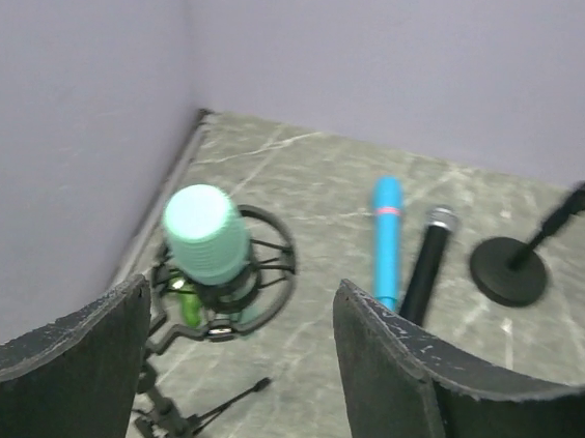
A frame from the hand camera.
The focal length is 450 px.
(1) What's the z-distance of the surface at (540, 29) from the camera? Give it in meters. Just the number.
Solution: 0.599
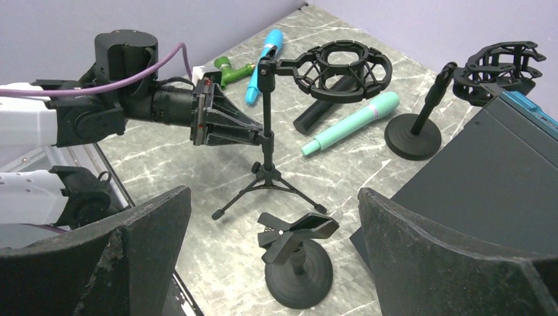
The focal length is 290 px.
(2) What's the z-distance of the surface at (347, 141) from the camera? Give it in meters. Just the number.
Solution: 0.592
